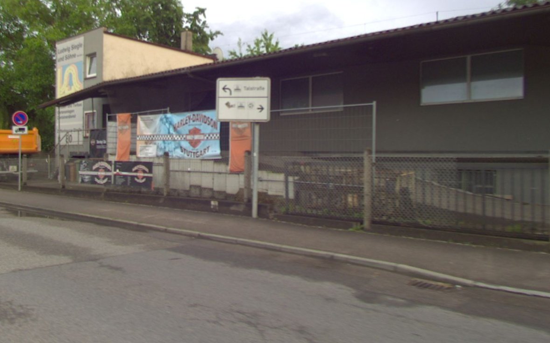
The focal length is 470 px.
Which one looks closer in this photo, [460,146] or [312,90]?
[460,146]

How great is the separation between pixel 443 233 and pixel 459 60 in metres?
6.69

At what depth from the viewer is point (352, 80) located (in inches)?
610

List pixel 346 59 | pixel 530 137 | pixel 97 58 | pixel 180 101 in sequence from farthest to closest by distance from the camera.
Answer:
pixel 97 58 > pixel 180 101 > pixel 346 59 > pixel 530 137

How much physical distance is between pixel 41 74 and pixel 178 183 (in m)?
23.2

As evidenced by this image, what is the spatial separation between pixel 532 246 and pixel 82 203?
12433 mm

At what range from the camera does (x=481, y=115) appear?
43.9ft

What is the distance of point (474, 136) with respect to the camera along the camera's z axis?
13.5m

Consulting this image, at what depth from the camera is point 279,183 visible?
12118 mm

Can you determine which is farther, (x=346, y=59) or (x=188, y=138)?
(x=346, y=59)

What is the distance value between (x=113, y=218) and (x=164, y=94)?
34.3ft

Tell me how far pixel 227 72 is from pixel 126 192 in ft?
18.0

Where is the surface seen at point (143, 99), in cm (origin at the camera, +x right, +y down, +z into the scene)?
(-636, -339, 2183)

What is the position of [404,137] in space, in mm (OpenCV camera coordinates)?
(3798, -1002, 14563)

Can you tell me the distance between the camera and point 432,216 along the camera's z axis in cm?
893

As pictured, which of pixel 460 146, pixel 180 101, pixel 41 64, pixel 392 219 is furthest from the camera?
pixel 41 64

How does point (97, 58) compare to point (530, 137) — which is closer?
point (530, 137)

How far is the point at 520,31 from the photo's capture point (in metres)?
12.8

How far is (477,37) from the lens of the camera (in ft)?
43.9

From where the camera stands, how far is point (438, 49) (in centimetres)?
1391

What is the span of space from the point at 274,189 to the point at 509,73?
22.5ft

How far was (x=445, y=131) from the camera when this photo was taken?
45.7 feet

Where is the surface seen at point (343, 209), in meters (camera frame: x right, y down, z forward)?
(1.50, 0.83, 10.84)
